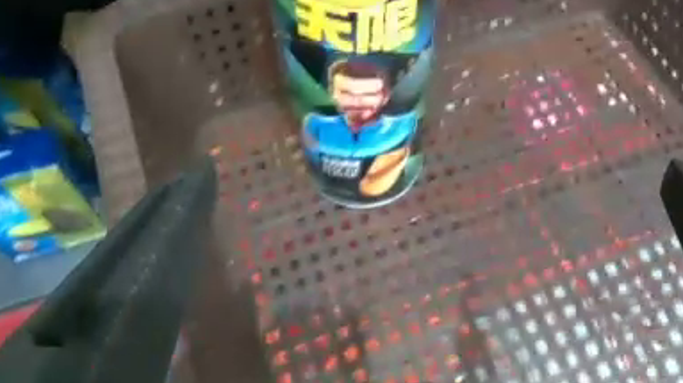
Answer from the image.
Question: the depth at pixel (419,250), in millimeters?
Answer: 324 millimeters

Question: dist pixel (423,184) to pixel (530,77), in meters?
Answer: 0.113 meters

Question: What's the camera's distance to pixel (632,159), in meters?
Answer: 0.344 meters

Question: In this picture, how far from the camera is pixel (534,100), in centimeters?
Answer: 36.9 centimeters

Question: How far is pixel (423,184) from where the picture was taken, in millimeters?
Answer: 343 millimeters

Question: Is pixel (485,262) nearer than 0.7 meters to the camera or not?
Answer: yes

